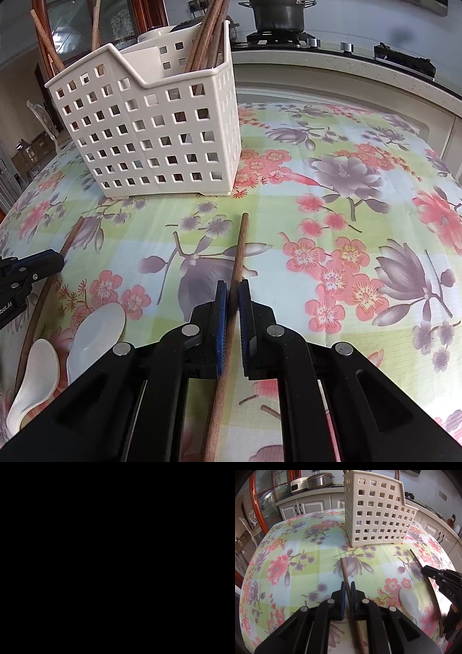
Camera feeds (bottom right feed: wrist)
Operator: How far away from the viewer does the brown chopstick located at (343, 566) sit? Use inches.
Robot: 6.1 in
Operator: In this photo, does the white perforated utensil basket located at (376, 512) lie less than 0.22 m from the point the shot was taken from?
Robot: yep
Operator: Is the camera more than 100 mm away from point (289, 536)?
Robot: yep
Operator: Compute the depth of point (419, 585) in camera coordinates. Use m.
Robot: 0.130 m
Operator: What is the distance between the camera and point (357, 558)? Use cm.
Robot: 16.7 cm
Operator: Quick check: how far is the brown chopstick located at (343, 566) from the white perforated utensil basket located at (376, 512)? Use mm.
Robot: 113 mm
